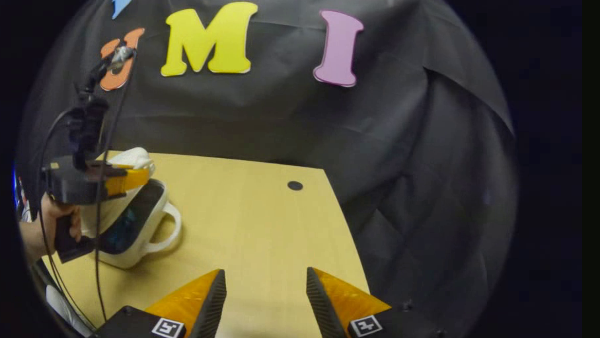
- which is deeper the surface at column 353, row 299 or the surface at column 353, row 73
= surface at column 353, row 73
- Looking at this photo, what's the depth of the surface at column 234, row 81? I need it in m.
= 0.698
- What is the distance between the camera and the surface at column 284, row 150? I need it in m.
= 0.850
- Distance of the surface at column 277, row 106 from camera < 0.4 meters?
= no
- Quick one: depth of the surface at column 125, row 118? I need it in m.
= 0.620
- How far is the surface at column 363, row 141 to the surface at column 353, row 73? I need it in m.
= 0.308
- From the camera, how far is the surface at column 363, row 141? I need it in m.
= 0.867
- How far are the surface at column 277, row 106 and the surface at column 284, row 150 from each other? I need it in m.
= 0.196
